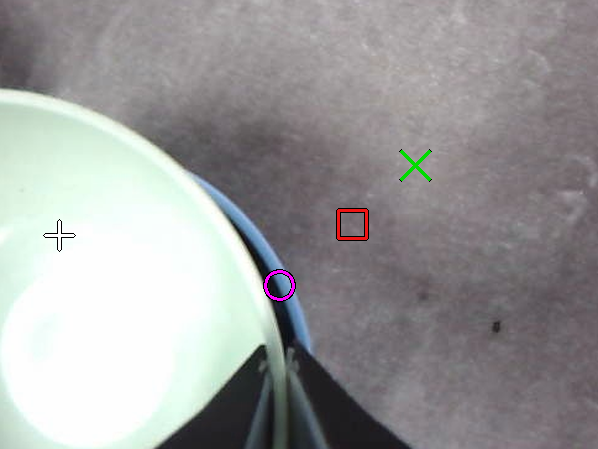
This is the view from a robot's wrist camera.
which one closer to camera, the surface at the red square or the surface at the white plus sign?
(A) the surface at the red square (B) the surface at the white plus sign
B

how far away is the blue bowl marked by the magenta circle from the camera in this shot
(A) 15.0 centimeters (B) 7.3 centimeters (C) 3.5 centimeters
A

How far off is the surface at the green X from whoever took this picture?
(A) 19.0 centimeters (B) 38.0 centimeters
A

